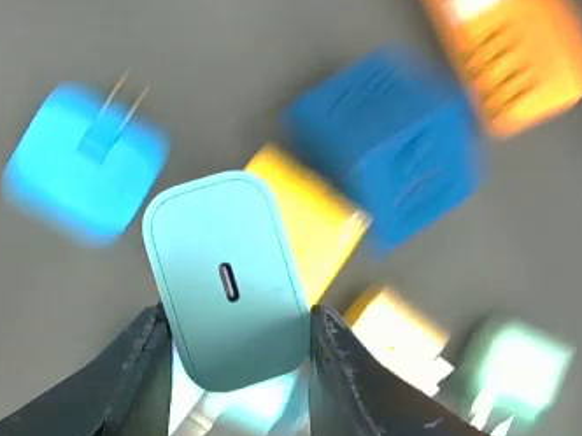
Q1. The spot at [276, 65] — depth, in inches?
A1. ~14.1 in.

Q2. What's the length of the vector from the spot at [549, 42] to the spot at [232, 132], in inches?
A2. ~6.3 in.

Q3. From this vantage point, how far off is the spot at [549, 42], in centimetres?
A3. ~33.8 cm.

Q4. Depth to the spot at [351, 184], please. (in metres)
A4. ~0.297 m.

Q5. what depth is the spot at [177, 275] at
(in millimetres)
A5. ~136 mm.

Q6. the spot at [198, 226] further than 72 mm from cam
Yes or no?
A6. Yes.

